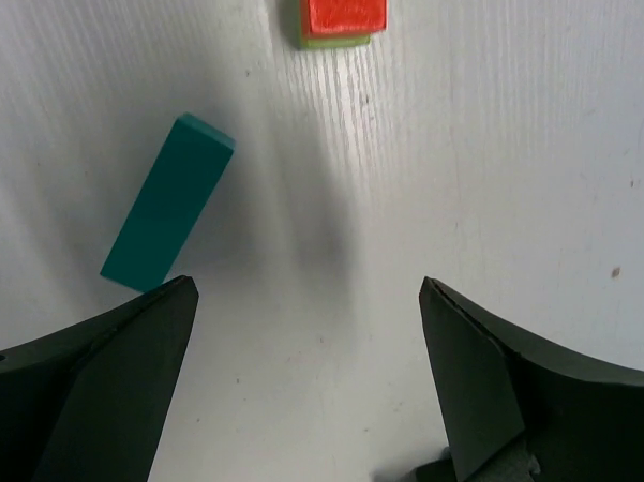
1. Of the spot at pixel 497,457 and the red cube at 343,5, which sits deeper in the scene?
red cube at 343,5
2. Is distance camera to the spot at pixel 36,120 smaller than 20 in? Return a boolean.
True
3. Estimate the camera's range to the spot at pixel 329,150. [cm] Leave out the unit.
19.5
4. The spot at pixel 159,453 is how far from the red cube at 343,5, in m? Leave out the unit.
0.256
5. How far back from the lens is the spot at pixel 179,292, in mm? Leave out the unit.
136
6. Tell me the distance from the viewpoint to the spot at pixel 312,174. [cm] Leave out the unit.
19.8
